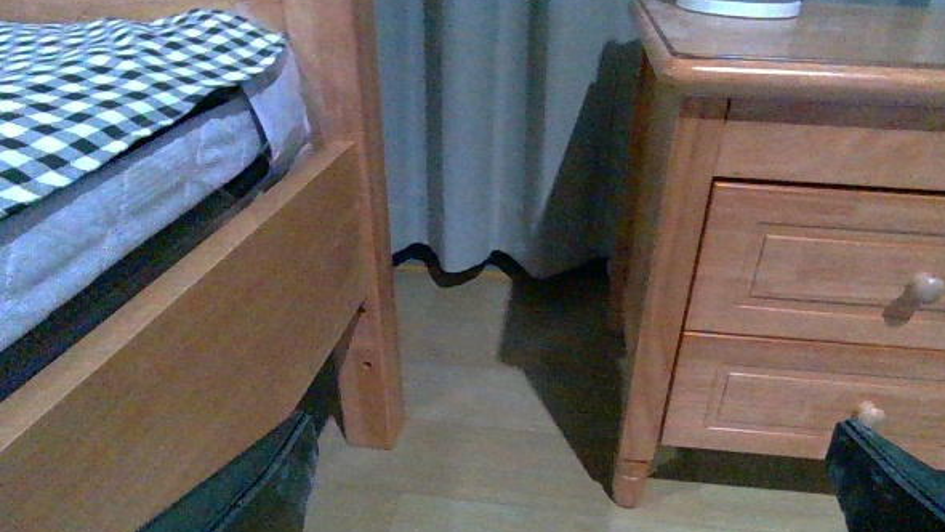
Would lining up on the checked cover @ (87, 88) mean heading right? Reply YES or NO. NO
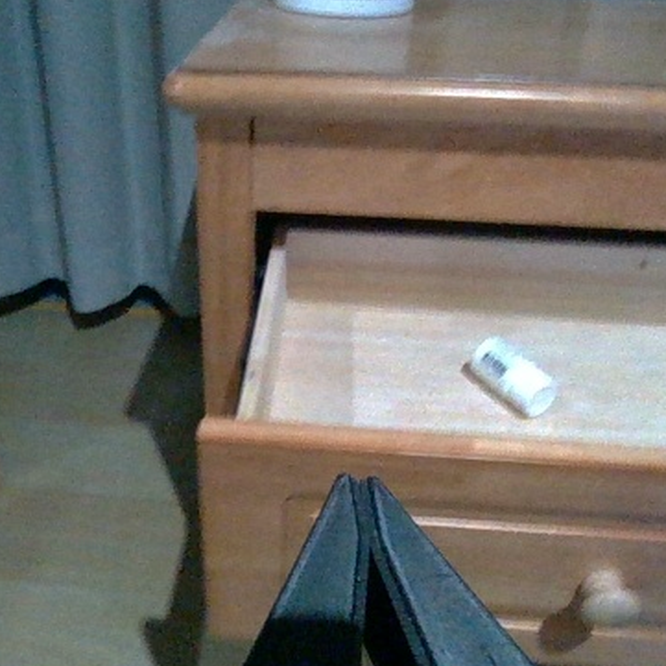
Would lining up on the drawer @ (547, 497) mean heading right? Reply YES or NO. YES
